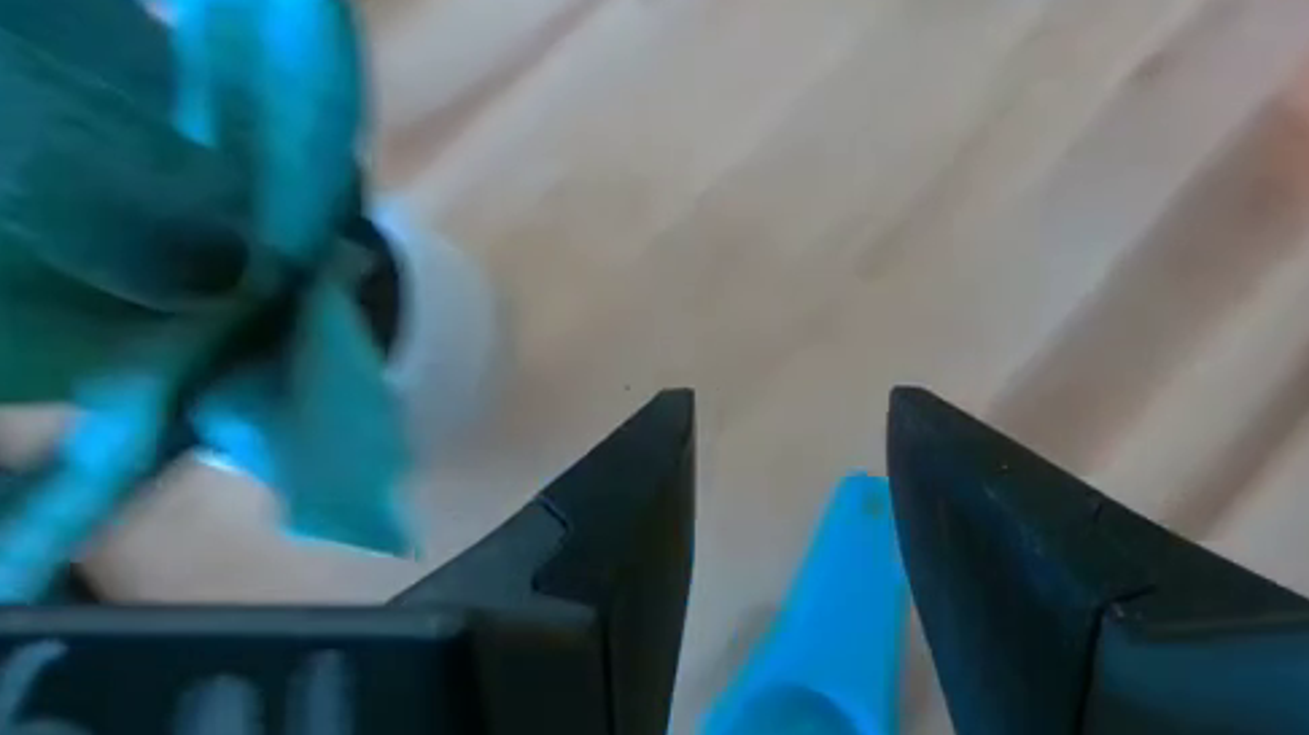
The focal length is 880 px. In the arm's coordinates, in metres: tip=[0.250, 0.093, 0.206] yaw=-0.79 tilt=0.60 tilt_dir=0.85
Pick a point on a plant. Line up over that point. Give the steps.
Plant: pixel (119, 275)
Going straight down, the gripper lands at: (779, 478)
Offset right in the picture ≈ -0.154 m
Offset up in the picture ≈ 0.041 m
Picture right, in the arm's axes = (cos(yaw), sin(yaw)) = (cos(-0.79), sin(-0.79)) = (0.704, -0.710)
Picture up, in the arm's axes = (-sin(yaw), cos(yaw)) = (0.710, 0.704)
Move = offset right × picture right + offset up × picture up = -0.154 × (0.704, -0.710) + 0.041 × (0.710, 0.704) = (-0.079, 0.138) m
Target = tip + move = (0.250, 0.093) + (-0.079, 0.138) = (0.171, 0.231) m
Distance to move = √((-0.079)² + 0.138²) = 0.159 m
Lined up to begin with (within 0.02 m)? 0.159 ≥ 0.02, so no
